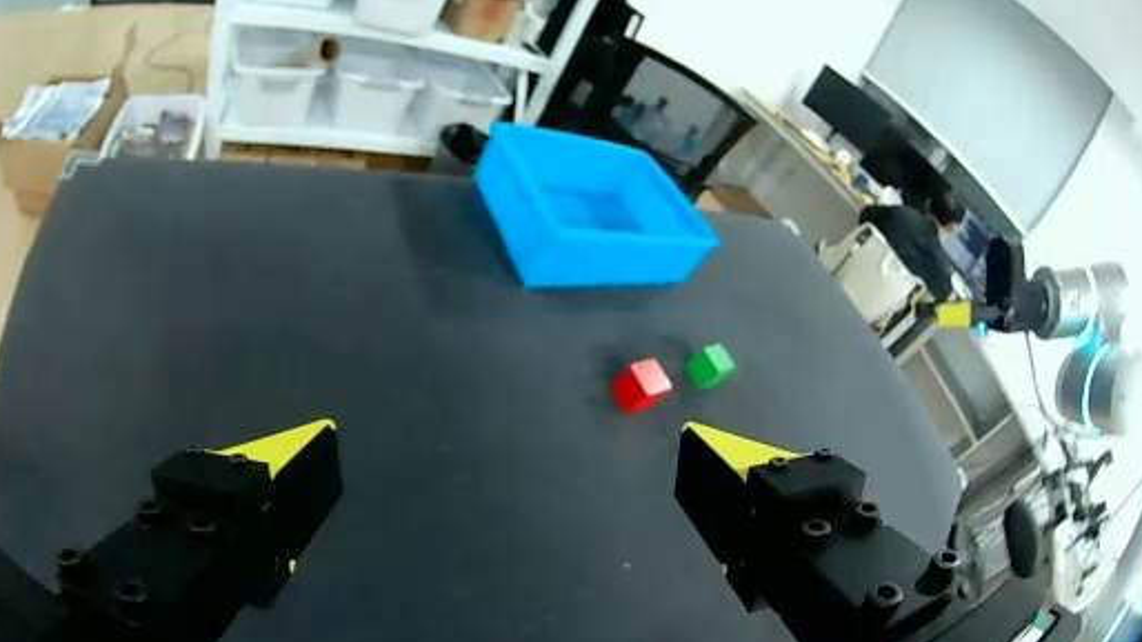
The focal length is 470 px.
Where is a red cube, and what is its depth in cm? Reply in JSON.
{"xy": [645, 385], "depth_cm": 34.2}
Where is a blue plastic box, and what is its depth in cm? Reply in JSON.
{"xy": [589, 214], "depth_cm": 54.6}
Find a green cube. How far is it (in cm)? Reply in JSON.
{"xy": [707, 367], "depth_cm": 40.0}
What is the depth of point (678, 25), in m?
2.10
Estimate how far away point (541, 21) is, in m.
1.56
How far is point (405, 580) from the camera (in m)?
0.20
